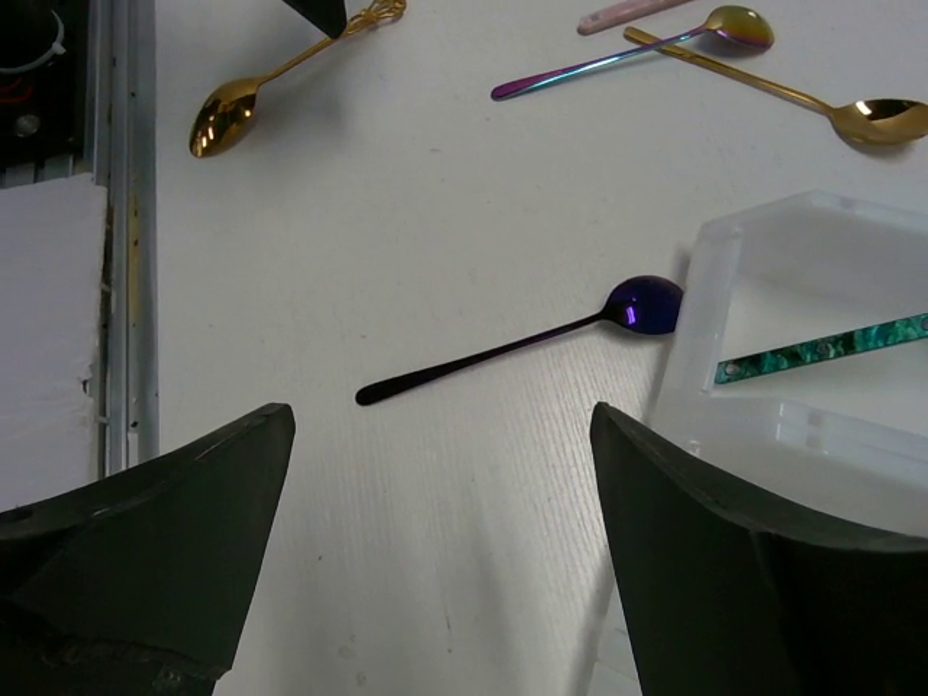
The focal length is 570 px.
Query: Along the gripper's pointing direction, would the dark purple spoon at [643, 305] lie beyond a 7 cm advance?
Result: yep
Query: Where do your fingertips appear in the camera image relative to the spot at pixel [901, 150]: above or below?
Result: below
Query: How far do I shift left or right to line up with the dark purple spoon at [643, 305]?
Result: 11.0 cm to the right
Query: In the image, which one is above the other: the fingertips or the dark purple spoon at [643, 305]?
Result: the dark purple spoon at [643, 305]
